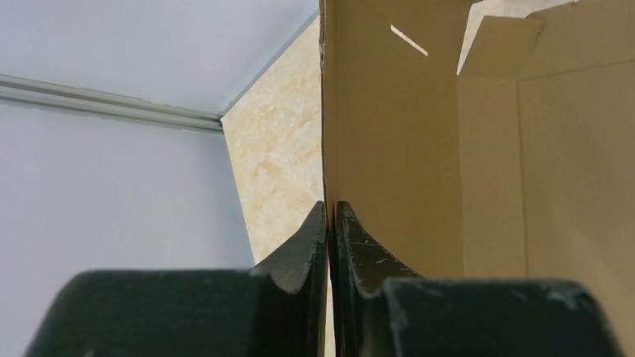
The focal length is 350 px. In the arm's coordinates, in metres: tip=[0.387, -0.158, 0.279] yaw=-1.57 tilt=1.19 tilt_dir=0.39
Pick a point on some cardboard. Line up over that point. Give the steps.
Cardboard: at (497, 164)
Where the gripper would land: (507, 217)
Error right in the picture: about -0.003 m
Error up in the picture: about 0.048 m
Picture right, in the arm's axes = (cos(yaw), sin(yaw)) = (cos(-1.57), sin(-1.57)) = (0.001, -1.000)
Picture up, in the arm's axes = (-sin(yaw), cos(yaw)) = (1.000, 0.001)
Move = error right * picture right + error up * picture up = -0.003 * (0.001, -1.000) + 0.048 * (1.000, 0.001) = (0.048, 0.003) m
New position = tip + move = (0.387, -0.158) + (0.048, 0.003) = (0.435, -0.155) m
Length of the move = sqrt(0.048^2 + 0.003^2) = 0.048 m
Already lined up (within 0.02 m)? 0.048 >= 0.02, so no
